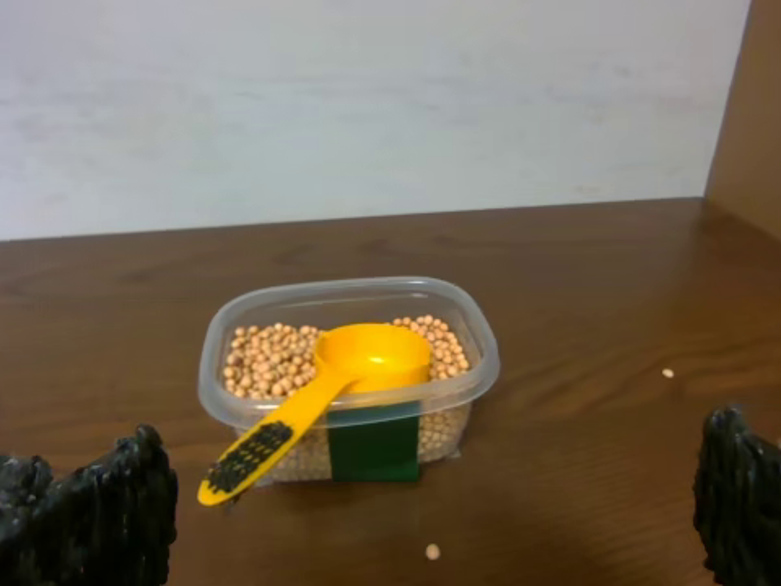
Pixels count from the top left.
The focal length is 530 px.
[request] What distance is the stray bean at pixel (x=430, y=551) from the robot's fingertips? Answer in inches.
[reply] 7.6
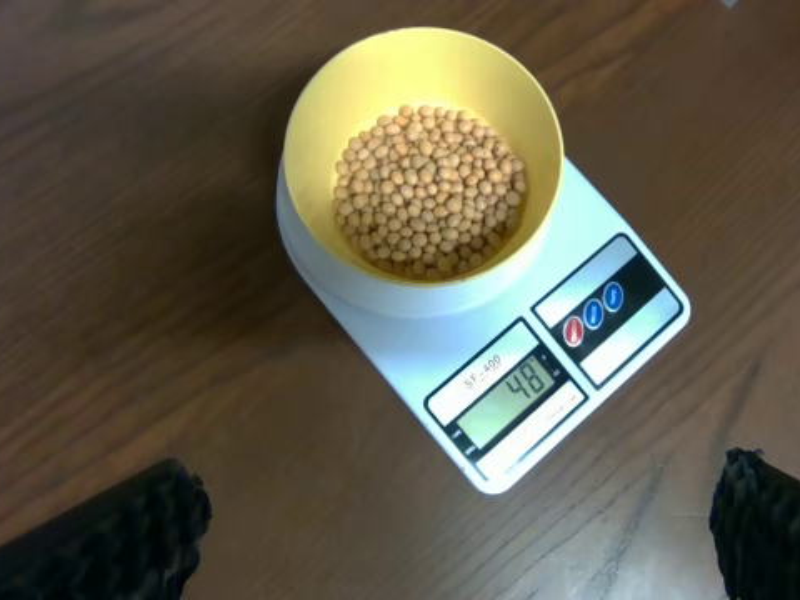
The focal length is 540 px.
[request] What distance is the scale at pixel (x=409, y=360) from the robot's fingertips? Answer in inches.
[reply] 7.0
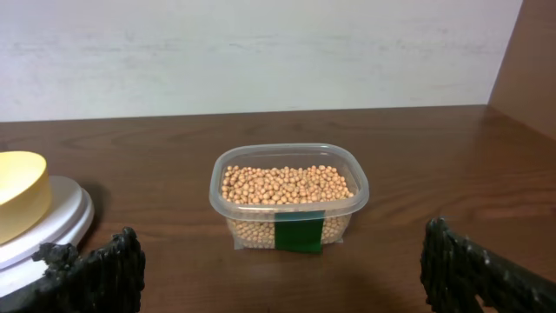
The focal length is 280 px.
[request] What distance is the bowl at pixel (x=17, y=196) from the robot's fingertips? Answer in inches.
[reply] 11.0
